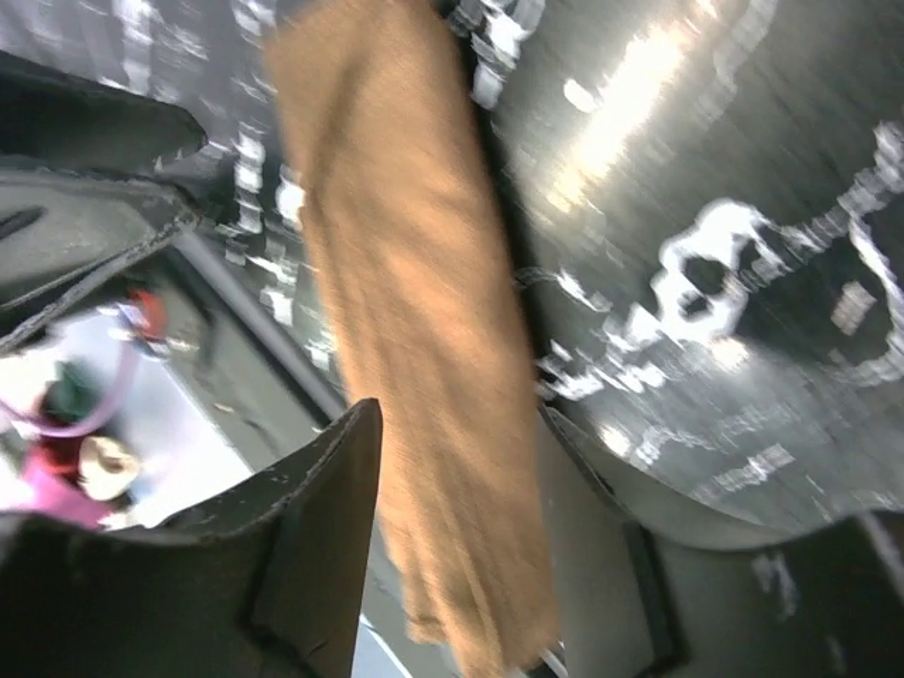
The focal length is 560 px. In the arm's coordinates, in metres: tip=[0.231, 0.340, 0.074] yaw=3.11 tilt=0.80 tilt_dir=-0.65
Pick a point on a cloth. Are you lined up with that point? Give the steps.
Cloth: pixel (403, 232)
Where the gripper would land if lowered straight down: (567, 340)
Offset right in the image ≈ -0.053 m
Offset up in the image ≈ 0.034 m
Image right, in the arm's axes = (cos(yaw), sin(yaw)) = (cos(3.11), sin(3.11)) = (-1.000, 0.032)
Image up, in the arm's axes = (-sin(yaw), cos(yaw)) = (-0.032, -1.000)
Move = offset right · image right + offset up · image up = -0.053 · (-1.000, 0.032) + 0.034 · (-0.032, -1.000) = (0.052, -0.036) m
Target = tip + move = (0.231, 0.340) + (0.052, -0.036) = (0.283, 0.304) m
Length of the move = √(0.052² + (-0.036)²) = 0.063 m
Lined up (within 0.02 m)? 0.063 ≥ 0.02, so no
